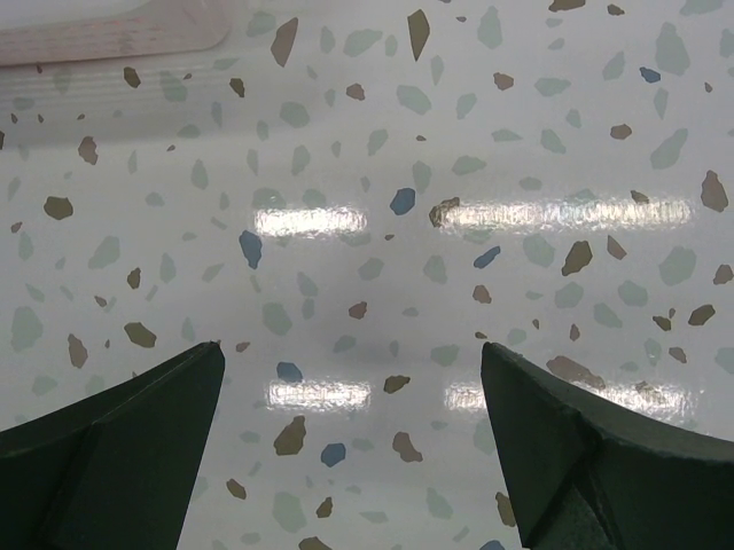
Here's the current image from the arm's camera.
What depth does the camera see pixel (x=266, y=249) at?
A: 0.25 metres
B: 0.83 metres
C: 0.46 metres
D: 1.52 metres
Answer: A
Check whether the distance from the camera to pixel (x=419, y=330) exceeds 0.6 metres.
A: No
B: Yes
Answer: A
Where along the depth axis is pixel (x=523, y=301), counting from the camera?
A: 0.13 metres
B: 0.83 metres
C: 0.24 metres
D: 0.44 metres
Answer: C
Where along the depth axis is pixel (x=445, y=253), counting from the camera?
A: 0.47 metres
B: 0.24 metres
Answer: B
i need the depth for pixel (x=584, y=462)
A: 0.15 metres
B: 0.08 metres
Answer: B
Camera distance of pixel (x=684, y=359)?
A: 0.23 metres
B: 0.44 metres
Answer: A
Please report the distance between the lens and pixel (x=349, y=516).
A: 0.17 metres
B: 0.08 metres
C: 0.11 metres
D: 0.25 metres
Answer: D
